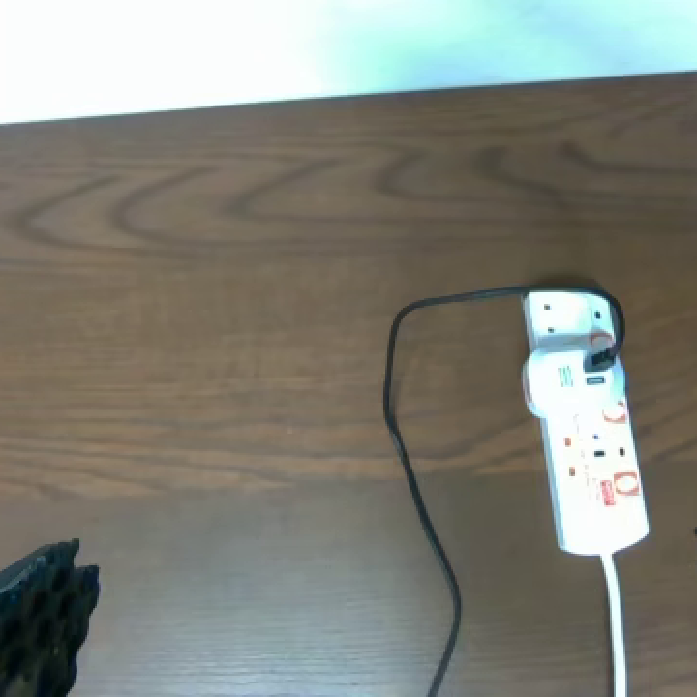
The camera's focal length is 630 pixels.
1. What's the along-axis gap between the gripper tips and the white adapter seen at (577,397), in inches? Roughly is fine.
13 in
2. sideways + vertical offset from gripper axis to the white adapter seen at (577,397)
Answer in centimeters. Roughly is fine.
right 15 cm, down 15 cm
